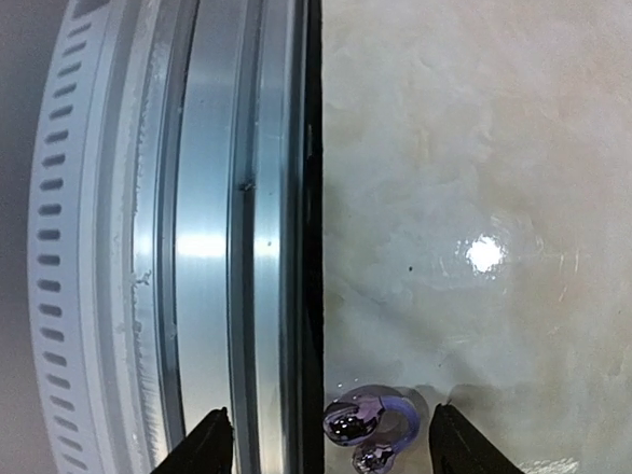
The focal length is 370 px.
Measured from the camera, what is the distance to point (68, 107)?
13.5cm

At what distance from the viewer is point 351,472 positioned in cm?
10.7

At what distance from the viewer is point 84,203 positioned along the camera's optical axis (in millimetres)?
130

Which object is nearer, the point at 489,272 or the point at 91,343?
the point at 489,272

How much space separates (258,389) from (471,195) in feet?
0.300

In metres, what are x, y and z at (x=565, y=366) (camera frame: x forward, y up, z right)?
(0.095, -0.042, 0.080)

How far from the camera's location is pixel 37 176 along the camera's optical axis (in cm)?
13.7

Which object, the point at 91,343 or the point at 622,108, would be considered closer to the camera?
the point at 622,108

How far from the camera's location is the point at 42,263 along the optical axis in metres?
0.135

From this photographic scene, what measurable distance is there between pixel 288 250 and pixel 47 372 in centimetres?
13.3

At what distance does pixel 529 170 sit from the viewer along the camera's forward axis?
9.9 centimetres

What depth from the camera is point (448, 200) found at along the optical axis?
0.104m

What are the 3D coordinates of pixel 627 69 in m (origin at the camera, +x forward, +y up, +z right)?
(0.091, 0.062, 0.113)

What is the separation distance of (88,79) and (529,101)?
0.175 meters

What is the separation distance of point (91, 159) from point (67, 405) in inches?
4.37

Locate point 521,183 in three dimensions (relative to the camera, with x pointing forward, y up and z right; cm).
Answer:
(10.0, 1.6, 6.3)

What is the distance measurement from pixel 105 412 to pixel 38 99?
152 millimetres

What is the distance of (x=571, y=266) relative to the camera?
0.096 meters

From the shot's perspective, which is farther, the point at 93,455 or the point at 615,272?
the point at 93,455

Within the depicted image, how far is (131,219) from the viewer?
125 millimetres

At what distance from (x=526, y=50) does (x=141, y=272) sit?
15.6cm
